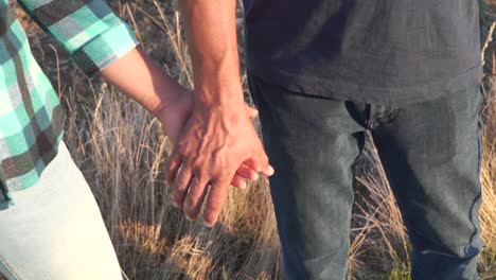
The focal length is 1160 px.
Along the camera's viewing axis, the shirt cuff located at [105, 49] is 1.78 meters out.
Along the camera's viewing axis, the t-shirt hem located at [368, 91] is 1.90 meters out.
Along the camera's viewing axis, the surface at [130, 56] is 1.82 meters out.
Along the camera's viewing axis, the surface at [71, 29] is 1.77 meters out.
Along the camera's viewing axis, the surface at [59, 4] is 1.75 meters out.
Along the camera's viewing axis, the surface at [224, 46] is 1.79 meters out.
